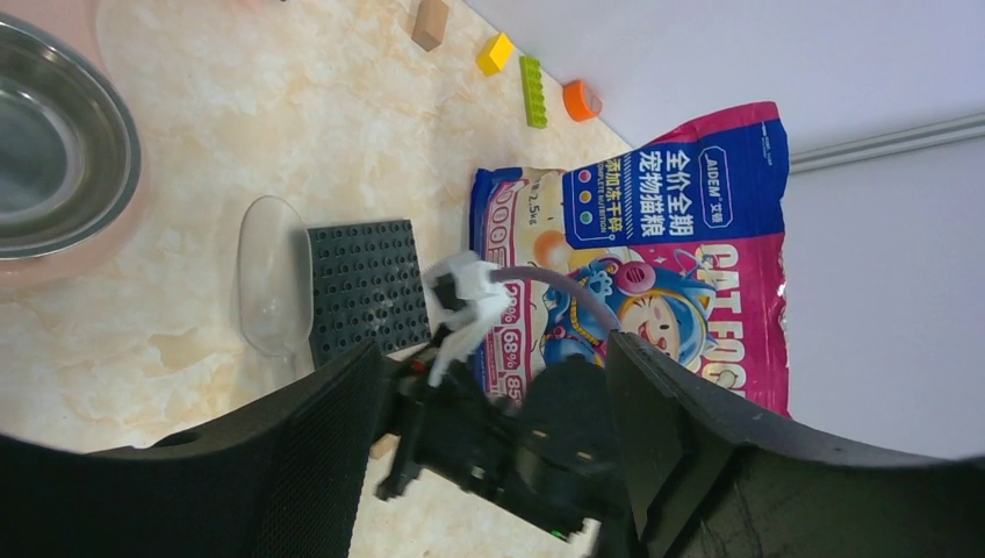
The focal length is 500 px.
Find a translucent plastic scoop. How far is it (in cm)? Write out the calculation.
Position in the image: (275, 243)
Opposite edges: (274, 197), (274, 357)
Span in the image = 357 - 197 = 160 px
True span ≈ 13.5 cm
Distance from the camera = focal length × true span / span in the image = 500 × 13.5 / 160 = 42.2 cm
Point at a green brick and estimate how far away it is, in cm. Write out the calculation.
Position in the image: (527, 63)
Opposite edges: (529, 57), (537, 127)
Span in the image = √((537 - 529)² + (127 - 57)²) = 70 px
True span ≈ 9.6 cm
Distance from the camera = focal length × true span / span in the image = 500 × 9.6 / 70 = 68.6 cm
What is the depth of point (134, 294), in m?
0.345
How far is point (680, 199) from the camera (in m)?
0.449
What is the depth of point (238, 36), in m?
0.412
